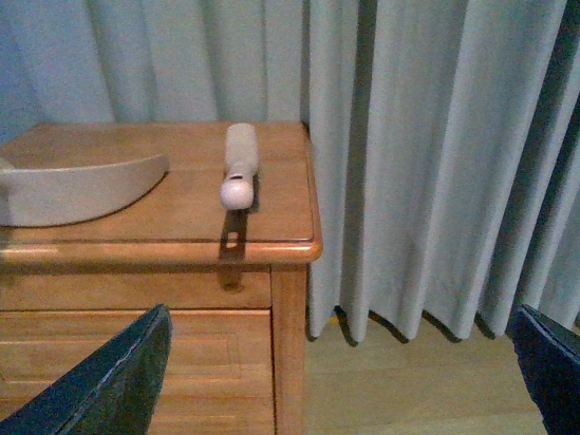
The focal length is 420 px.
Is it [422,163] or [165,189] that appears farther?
[422,163]

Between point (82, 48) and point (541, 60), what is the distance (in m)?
0.726

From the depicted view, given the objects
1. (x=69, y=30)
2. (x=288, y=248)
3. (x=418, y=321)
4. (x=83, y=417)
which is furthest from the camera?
(x=418, y=321)

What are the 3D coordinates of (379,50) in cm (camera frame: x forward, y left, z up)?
(65.6, -14.1, 26.2)

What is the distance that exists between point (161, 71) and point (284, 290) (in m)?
0.454

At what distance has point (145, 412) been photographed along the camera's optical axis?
0.290 feet

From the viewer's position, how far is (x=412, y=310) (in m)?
0.912

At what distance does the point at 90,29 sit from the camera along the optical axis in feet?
2.207

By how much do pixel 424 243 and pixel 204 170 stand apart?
47.1 cm

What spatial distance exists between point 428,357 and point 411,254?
9.81 inches

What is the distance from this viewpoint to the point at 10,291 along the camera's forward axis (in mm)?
473

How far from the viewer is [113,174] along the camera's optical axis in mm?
458

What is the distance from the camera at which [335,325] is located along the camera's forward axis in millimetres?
1012

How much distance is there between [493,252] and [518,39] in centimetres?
43.1

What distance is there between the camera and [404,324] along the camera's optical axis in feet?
3.098

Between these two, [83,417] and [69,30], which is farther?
[69,30]

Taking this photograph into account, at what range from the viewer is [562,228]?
0.801 metres

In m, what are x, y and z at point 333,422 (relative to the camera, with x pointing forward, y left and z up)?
(0.786, -0.083, -0.391)

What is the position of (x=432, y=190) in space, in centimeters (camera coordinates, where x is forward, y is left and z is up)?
(78.0, -26.8, 5.0)

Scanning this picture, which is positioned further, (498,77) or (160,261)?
(498,77)

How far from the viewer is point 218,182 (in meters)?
0.553

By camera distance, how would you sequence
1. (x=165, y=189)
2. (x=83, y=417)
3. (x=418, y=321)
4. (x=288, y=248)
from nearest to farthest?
(x=83, y=417) < (x=288, y=248) < (x=165, y=189) < (x=418, y=321)

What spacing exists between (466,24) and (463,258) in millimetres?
466
